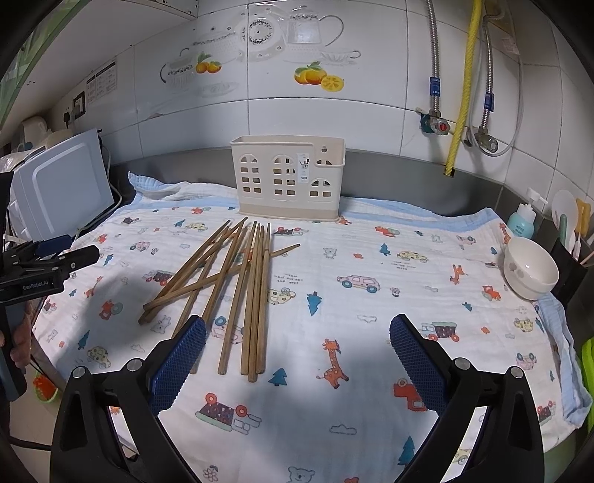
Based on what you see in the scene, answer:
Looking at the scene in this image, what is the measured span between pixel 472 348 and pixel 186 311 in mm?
343

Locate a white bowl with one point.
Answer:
(531,269)

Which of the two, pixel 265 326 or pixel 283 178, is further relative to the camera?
pixel 283 178

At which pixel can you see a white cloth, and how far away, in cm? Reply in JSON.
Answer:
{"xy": [334, 268], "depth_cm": 31.0}

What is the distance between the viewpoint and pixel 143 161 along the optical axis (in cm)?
48.8

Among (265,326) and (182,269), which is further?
(182,269)

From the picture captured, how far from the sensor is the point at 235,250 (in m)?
0.336

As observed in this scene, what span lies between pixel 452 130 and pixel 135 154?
0.814 m

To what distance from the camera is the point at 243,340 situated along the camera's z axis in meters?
0.213

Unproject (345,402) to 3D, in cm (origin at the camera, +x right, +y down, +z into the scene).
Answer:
(4.3, 13.1, 16.6)

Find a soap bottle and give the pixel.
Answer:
[522, 219]

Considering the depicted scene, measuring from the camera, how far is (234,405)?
16.3 cm

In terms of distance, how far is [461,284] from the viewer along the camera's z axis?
0.275 meters

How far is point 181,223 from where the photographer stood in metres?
0.405

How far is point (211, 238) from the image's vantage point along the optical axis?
35.6 centimetres

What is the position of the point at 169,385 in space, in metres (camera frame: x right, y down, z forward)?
(-0.046, 0.049, 0.064)

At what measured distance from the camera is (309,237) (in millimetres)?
364

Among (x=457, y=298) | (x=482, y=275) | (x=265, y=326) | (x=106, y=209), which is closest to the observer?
(x=265, y=326)

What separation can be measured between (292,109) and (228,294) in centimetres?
38.1

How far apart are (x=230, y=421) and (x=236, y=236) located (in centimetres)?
27.4
